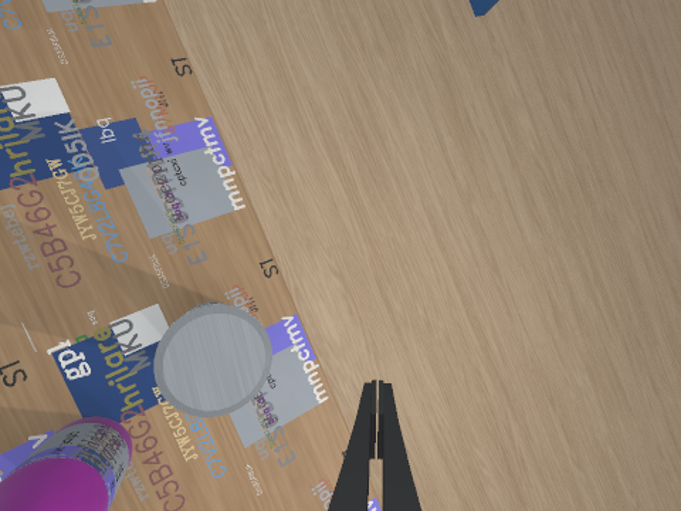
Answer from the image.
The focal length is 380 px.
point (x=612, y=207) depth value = 64.1 inches.
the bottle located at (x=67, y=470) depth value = 8.0 inches.
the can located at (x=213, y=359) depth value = 7.3 inches.
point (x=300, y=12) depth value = 48.4 inches.
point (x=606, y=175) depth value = 64.5 inches.
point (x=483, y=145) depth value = 55.9 inches.
